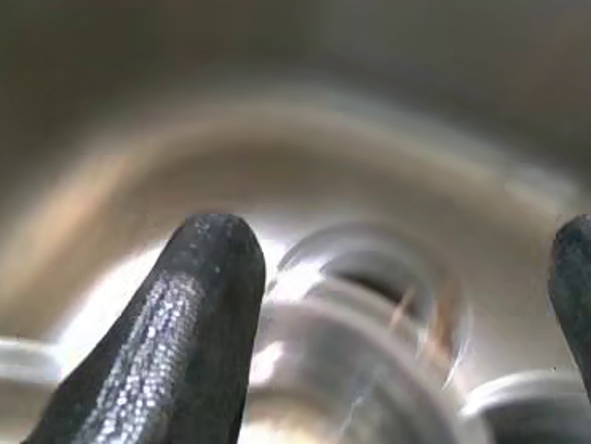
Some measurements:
Estimate, in the real 3D scene, the distance from the spot at pixel (x=452, y=309) to the spot at pixel (x=142, y=198). No need to be exact. Write numbers in words.
Nineteen centimetres
What depth does the camera see the spot at pixel (x=540, y=221) at? No need to be exact. Write numbers in words.
Thirty-seven centimetres
Next, the distance between the spot at pixel (x=540, y=221) and the spot at pixel (x=580, y=154). No need to be exact. Write numbers in words.
Five centimetres
